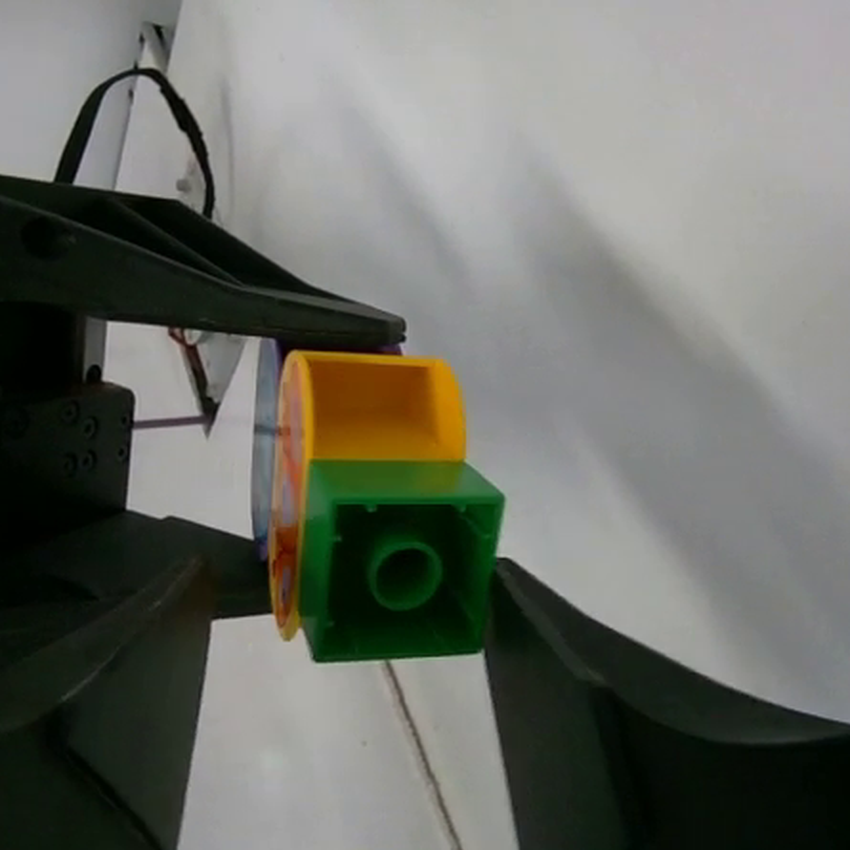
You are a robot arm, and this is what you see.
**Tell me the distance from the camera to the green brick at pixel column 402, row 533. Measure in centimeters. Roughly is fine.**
~13 centimeters

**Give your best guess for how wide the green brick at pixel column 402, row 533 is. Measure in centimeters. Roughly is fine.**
~3 centimeters

